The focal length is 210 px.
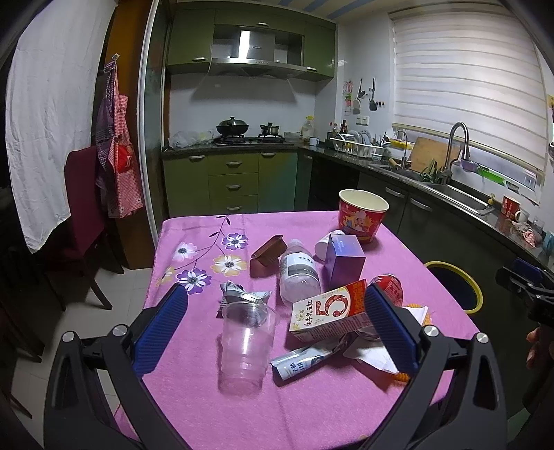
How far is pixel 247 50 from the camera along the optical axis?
155.6 centimetres

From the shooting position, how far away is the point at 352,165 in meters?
1.282

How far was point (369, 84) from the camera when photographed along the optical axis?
1.537m

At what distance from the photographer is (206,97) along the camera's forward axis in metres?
1.874

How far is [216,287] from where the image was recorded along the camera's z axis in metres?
0.363

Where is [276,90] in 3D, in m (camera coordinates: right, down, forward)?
(0.009, -1.557, 2.079)

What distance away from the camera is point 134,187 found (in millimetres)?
1092

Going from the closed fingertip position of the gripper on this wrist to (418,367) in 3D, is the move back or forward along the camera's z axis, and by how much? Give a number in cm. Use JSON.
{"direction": "back", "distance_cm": 8.4}

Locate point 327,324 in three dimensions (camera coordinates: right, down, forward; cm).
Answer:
(6.3, 11.7, 23.4)

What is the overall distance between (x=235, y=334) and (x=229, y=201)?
1805mm

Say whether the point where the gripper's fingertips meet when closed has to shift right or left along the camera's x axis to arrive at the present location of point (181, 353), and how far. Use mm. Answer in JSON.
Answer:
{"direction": "left", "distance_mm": 128}

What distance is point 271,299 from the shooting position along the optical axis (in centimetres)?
34.4

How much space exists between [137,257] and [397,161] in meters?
2.064

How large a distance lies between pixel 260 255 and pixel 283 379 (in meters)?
0.227

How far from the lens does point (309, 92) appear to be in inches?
86.99

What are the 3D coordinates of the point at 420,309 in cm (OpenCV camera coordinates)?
(22.8, 12.9, 25.9)

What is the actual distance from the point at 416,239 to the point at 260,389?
100.2 cm

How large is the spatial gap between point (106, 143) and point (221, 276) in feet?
3.681

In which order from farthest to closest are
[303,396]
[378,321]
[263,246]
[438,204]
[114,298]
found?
[114,298] > [438,204] > [263,246] > [303,396] > [378,321]

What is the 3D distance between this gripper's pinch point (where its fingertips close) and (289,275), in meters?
0.200

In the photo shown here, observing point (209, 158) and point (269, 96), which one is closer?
point (209, 158)

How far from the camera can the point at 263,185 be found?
6.563 ft

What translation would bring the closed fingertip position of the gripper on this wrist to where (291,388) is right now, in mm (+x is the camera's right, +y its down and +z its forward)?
(20, 161, 73)

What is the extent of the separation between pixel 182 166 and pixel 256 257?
5.218 feet

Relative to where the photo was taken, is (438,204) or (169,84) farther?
(169,84)

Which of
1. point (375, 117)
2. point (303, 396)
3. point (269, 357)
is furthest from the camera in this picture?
point (375, 117)

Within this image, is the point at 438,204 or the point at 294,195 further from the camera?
the point at 294,195
